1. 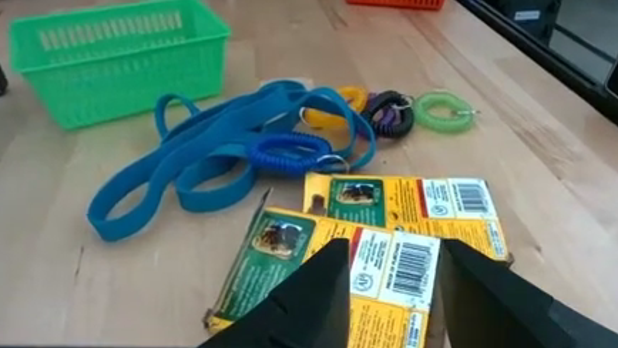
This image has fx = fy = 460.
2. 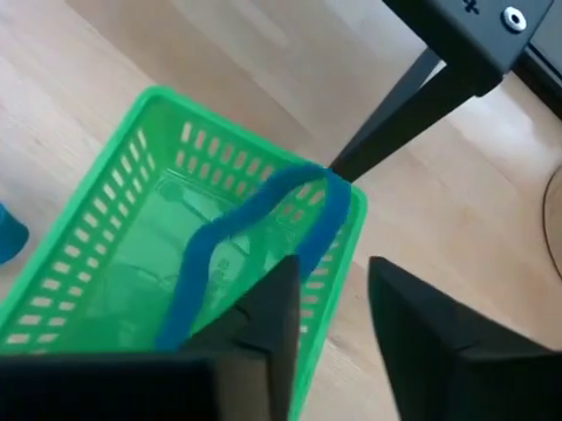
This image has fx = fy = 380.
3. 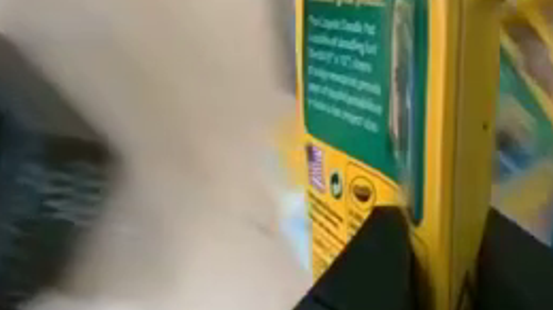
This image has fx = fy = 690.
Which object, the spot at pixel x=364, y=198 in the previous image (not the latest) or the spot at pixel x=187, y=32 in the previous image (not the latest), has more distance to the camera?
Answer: the spot at pixel x=187, y=32 in the previous image (not the latest)
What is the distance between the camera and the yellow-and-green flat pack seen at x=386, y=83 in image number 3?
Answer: 9.2 cm
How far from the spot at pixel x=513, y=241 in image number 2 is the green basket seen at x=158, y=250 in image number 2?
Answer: 25.3 cm
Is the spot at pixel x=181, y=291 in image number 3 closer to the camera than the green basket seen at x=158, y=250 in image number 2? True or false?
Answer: false
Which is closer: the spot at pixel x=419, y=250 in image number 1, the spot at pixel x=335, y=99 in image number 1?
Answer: the spot at pixel x=419, y=250 in image number 1
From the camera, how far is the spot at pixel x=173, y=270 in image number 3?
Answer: 31.0 cm
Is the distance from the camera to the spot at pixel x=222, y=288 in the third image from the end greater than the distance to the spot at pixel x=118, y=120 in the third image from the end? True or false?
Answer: false
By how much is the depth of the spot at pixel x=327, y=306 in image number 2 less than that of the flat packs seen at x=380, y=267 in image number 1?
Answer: 5.8 cm
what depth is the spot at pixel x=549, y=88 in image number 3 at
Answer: 20.3 cm
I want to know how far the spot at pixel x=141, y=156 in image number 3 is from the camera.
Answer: 32.7 cm
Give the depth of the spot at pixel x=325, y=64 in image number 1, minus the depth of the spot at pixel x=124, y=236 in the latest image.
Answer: 11.5 cm
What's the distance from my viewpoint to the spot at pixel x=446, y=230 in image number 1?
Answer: 24.6 cm
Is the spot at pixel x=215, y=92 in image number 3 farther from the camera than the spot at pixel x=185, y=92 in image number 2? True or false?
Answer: true
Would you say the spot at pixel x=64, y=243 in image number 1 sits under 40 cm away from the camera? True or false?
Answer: true
